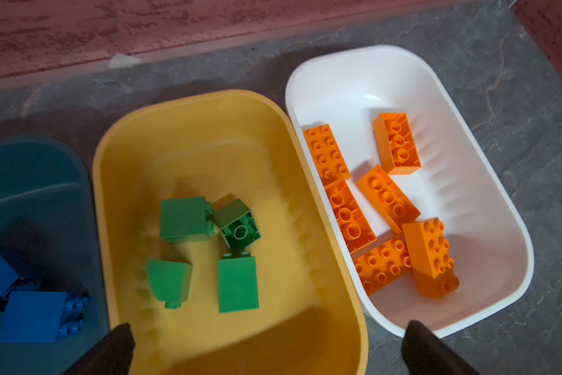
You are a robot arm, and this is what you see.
- Measuring horizontal pixel position from the image's left edge, is the small green lego at [234, 219] farther from that edge than the orange plastic brick at [377, 187]?
[a] yes [b] no
- b
- To get the small green lego at [234, 219] sliding away from the orange plastic brick at [377, 187], which side of it do I hit, right or left, camera view?
[a] right [b] left
- a
- In image coordinates where y increases downward, which object has the bigger y value: the orange plastic brick at [377, 187] or the small green plastic brick at [169, 275]?
[a] the small green plastic brick [b] the orange plastic brick
- a
